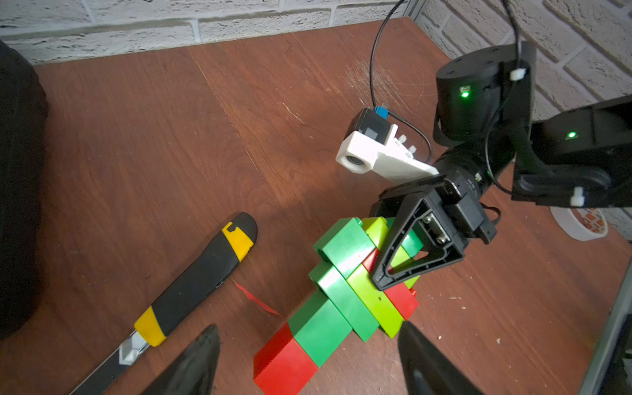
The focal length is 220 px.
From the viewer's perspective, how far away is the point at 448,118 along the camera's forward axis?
204 millimetres

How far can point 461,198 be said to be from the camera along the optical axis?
7.21 inches

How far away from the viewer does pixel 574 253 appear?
1.274 feet

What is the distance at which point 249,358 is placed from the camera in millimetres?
220

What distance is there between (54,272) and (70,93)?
221 millimetres

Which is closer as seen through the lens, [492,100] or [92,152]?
[492,100]

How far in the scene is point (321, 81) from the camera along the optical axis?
41.4 centimetres

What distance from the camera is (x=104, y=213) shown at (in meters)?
0.240

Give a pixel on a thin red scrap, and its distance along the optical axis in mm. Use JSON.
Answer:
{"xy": [256, 300], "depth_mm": 241}

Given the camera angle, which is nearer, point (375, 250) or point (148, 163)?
point (375, 250)

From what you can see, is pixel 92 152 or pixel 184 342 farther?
pixel 92 152

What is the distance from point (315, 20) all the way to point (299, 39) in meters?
0.093

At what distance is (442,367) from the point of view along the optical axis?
0.067m

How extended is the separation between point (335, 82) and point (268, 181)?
245 millimetres

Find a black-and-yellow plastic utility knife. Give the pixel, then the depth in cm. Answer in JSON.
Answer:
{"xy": [191, 284], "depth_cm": 21.9}

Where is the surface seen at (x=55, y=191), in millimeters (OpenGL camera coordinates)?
(-275, 13, -237)

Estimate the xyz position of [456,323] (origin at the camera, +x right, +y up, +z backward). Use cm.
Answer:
(18.7, -14.5, -28.5)

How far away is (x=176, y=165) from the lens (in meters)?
0.282

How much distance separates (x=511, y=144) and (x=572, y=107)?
1.528 feet
